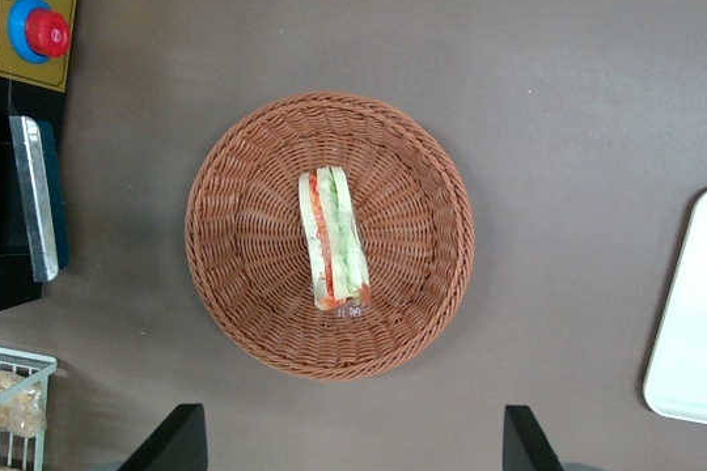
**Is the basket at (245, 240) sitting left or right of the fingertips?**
left

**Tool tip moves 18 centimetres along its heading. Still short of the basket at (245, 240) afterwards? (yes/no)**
yes

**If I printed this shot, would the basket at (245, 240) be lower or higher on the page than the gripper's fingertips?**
higher

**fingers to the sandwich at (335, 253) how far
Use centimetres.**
32.8

